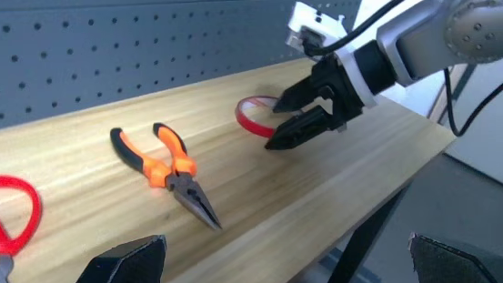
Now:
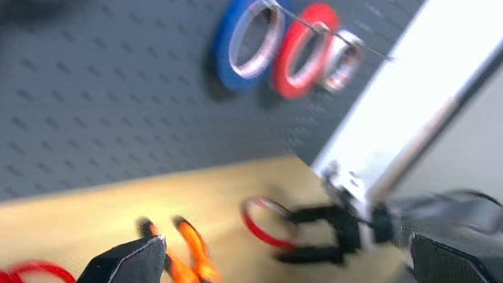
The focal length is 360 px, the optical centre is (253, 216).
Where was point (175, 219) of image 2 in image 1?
[153, 126]
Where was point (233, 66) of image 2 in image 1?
out of view
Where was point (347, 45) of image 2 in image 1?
out of view
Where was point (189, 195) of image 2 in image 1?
[173, 106]
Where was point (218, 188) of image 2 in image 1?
[208, 97]
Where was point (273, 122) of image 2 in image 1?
[258, 14]
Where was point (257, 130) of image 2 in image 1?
[241, 26]
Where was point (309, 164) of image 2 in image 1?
hidden
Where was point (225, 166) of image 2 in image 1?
[216, 77]
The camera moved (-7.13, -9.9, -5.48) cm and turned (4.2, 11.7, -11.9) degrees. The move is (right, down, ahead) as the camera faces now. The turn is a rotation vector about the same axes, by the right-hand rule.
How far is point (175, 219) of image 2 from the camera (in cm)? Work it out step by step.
In image 1: (153, 126)
Lens distortion: small
Without the rotation = (153, 126) rotated by (-4.2, -11.7, 11.9) degrees = (91, 120)
Parallax in y = 120 - 219 = -99 px
Pixels from centre = 120 - 216 = -96 px
Depth = (focal length · move down - pixels from centre · move ahead) / parallax = (360 · (-9.9) - (-96) · (-5.48)) / (-99) = (-3564 - 526.08) / (-99) = -4090.08 / (-99) = 41.3 cm
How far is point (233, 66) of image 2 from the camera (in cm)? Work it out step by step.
In image 1: out of view, so can't triangulate
Estimated depth ≈ 37.2 cm
